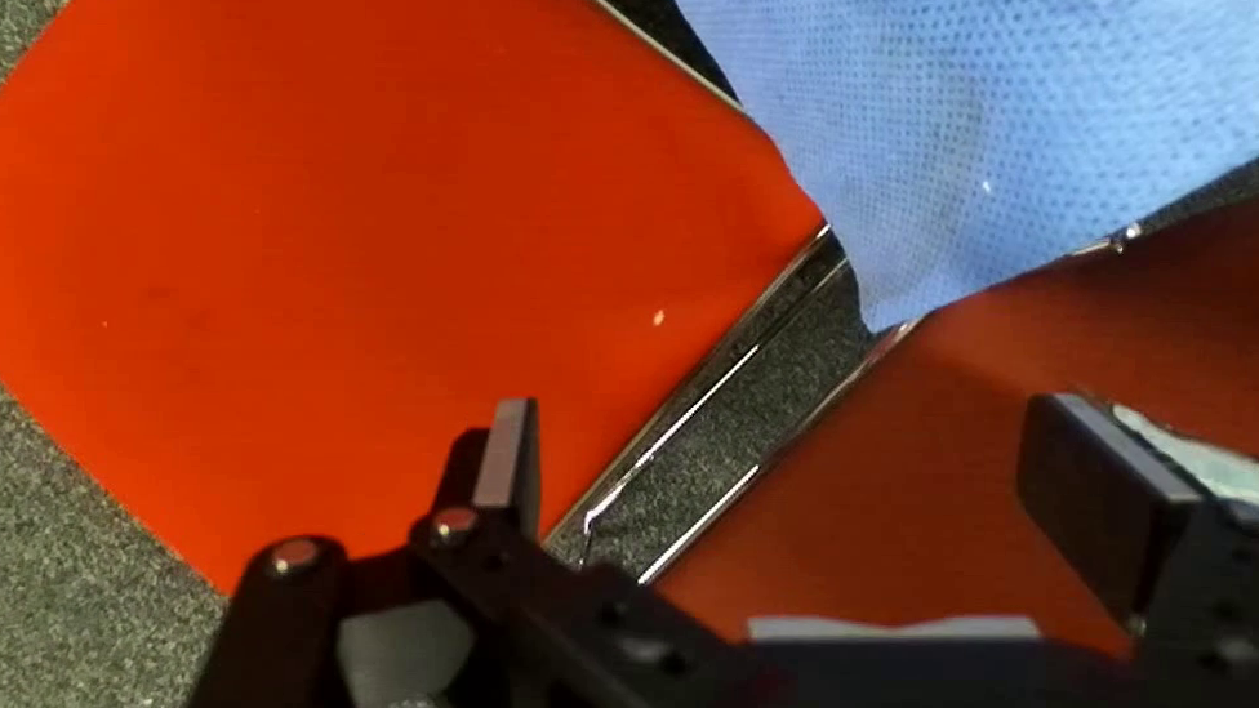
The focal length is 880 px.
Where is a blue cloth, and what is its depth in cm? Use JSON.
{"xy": [1026, 48], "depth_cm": 19.2}
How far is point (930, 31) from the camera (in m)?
0.213
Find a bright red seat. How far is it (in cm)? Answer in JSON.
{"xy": [368, 214], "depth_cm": 51.9}
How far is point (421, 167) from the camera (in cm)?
51.7
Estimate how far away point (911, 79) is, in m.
0.226
